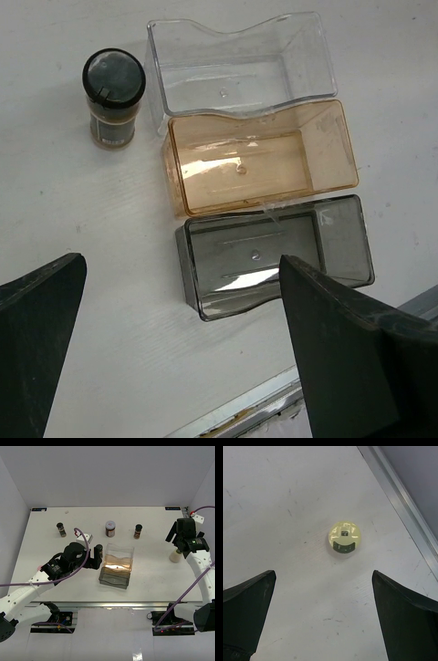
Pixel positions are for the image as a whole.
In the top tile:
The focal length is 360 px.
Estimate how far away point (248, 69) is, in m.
0.372
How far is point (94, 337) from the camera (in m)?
0.314
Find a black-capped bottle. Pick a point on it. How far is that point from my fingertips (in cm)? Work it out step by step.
Where the fingertips would meet: pixel (179, 263), depth ≈ 14.9 cm
Black-capped bottle: pixel (114, 109), depth ≈ 23.7 cm
Forward = object depth - fingertip depth = 23.7 - 14.9 = 8.8 cm
Right of the fingertips ≈ -4.7 cm
Down from the fingertips ≈ -9.1 cm
Distance = √(forward² + right² + down²) = √(8.8² + (-4.7)² + (-9.1)²) = 13.5 cm
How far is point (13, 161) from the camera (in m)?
0.311
